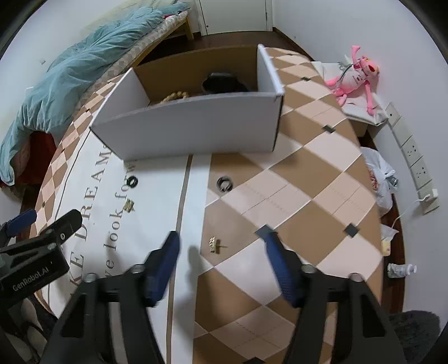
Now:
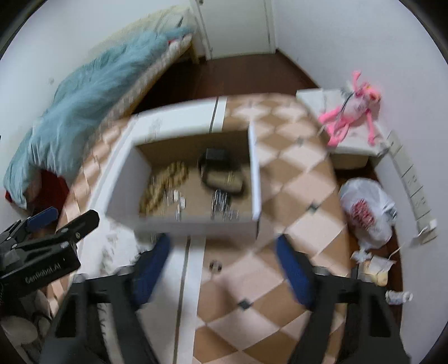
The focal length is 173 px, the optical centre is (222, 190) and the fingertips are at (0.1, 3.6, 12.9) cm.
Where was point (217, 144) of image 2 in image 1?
[223, 68]
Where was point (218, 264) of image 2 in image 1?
[228, 180]
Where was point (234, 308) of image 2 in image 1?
[249, 240]
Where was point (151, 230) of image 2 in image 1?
[145, 149]
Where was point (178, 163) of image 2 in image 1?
[179, 93]
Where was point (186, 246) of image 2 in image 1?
[186, 166]
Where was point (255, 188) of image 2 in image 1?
[274, 76]
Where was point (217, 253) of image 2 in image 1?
[226, 171]
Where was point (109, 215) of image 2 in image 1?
[97, 128]
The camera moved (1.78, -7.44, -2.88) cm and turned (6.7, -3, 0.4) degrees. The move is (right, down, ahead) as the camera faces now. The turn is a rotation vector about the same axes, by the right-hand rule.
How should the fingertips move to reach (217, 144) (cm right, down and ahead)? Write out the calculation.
Match in image 1: (223, 68)
Lens distortion: too large to triangulate
Depth by eye ≈ 22.5 cm
Right of the camera ≈ -0.6 cm
Down from the camera ≈ -6.2 cm
From the fingertips = (right, down, depth) − fingertips = (-0.6, -6.2, 22.5) − (0.1, 3.6, 12.9) = (-0.7, -9.8, 9.6) cm
Between the fingers? no
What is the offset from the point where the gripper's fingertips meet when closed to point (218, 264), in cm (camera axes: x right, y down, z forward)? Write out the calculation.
Match in image 1: (228, 180)
Lens distortion: too large to triangulate
Depth by eye ≈ 18.9 cm
Right of the camera ≈ -0.4 cm
Down from the camera ≈ 8.6 cm
From the fingertips = (right, down, depth) − fingertips = (-0.4, 8.6, 18.9) − (0.1, 3.6, 12.9) = (-0.5, 5.0, 6.0) cm
Between the fingers? no
